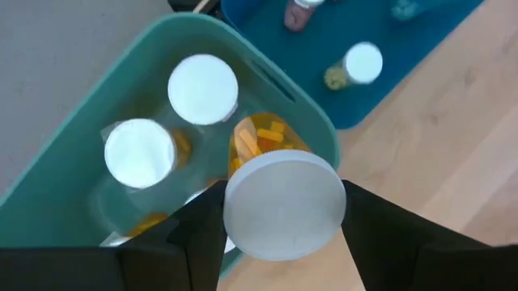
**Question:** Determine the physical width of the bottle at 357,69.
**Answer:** Somewhere near 2.4 centimeters.

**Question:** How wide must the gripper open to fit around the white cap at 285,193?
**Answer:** 4.3 centimeters, roughly.

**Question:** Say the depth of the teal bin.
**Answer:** I'd estimate 20.1 centimeters.

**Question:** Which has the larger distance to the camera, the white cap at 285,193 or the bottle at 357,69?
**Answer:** It's the bottle.

